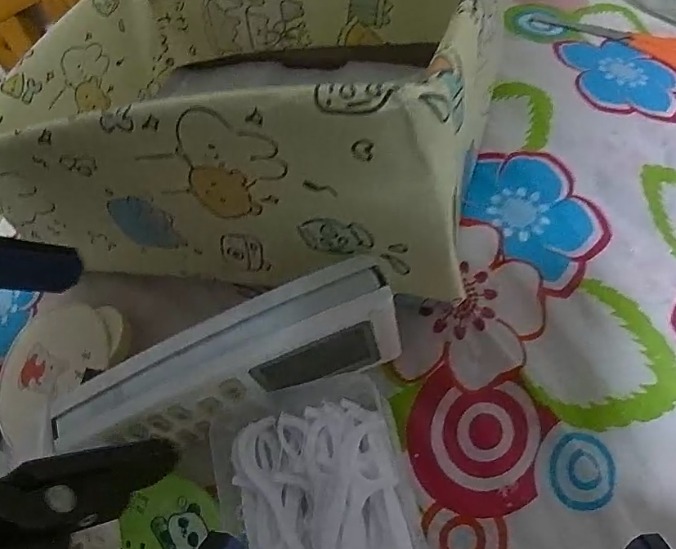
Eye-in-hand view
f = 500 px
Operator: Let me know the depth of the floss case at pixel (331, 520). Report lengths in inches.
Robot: It's about 5.4 in away.
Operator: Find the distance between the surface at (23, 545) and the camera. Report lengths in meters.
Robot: I'd say 0.077 m.
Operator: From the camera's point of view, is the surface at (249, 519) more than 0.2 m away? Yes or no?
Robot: No
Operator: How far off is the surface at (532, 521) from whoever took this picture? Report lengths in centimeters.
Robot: Looks like 13.8 cm.
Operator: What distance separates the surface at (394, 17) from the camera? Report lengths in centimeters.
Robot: It's about 23.1 cm away.
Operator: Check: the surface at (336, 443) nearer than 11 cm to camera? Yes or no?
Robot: No
